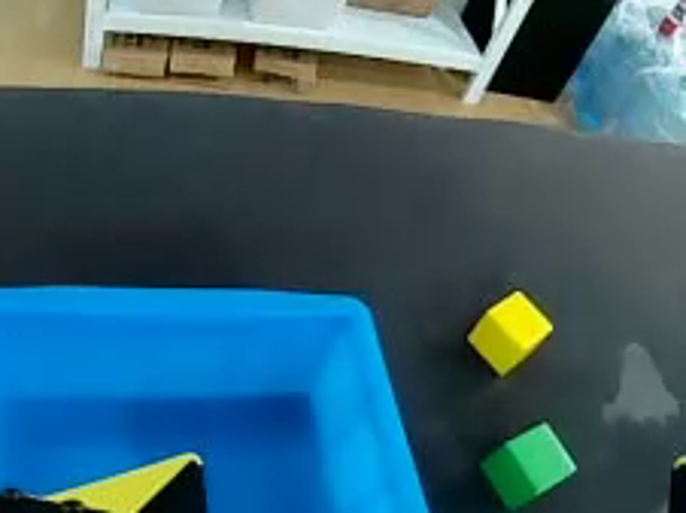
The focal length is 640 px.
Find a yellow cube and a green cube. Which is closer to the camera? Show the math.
Yellow cube: at (511, 329), depth: about 34.8 cm
Green cube: at (532, 462), depth: about 29.4 cm
Comparison: 29.4 < 34.8
Answer: green cube
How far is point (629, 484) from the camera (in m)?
0.339
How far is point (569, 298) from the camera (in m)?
0.421
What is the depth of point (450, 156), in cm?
47.1
